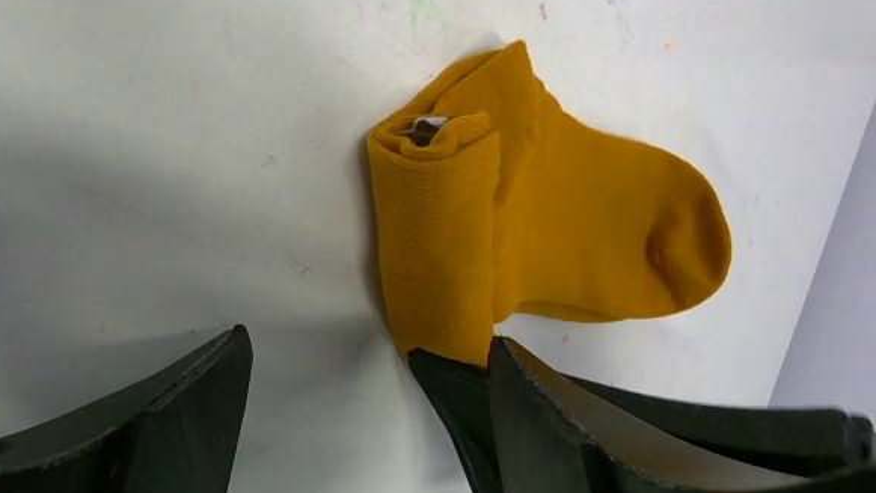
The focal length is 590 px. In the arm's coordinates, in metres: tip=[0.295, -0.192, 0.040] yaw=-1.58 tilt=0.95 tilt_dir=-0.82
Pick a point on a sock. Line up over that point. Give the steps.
Sock: at (511, 208)
Spot straight below the gripper: (295, 316)
Gap right in the picture ~ 0.086 m
Gap up in the picture ~ 0.023 m
Picture right, in the arm's axes = (cos(yaw), sin(yaw)) = (cos(-1.58), sin(-1.58)) = (-0.009, -1.000)
Picture up, in the arm's axes = (-sin(yaw), cos(yaw)) = (1.000, -0.009)
Move = gap right * picture right + gap up * picture up = 0.086 * (-0.009, -1.000) + 0.023 * (1.000, -0.009) = (0.022, -0.086) m
Goal = tip + move = (0.295, -0.192) + (0.022, -0.086) = (0.317, -0.278) m
Distance to move = sqrt(0.022**2 + (-0.086)**2) = 0.089 m
Lined up to begin with (within 0.02 m)? 0.089 >= 0.02, so no
